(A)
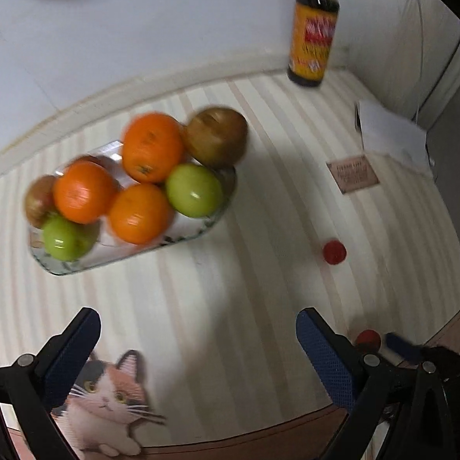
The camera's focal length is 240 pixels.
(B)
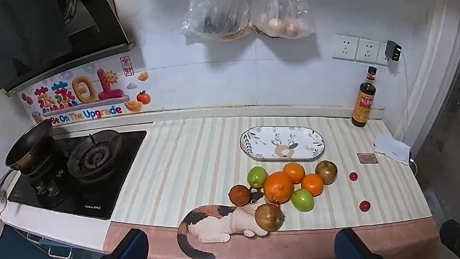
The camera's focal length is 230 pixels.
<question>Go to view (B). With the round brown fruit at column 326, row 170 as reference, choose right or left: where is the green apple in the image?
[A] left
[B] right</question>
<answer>[A]</answer>
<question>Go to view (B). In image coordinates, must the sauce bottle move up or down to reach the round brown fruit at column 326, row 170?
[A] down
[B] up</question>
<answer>[A]</answer>
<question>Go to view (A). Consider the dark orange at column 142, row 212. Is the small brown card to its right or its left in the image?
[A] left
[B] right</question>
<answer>[B]</answer>
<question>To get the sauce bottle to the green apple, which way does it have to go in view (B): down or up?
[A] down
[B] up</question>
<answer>[A]</answer>
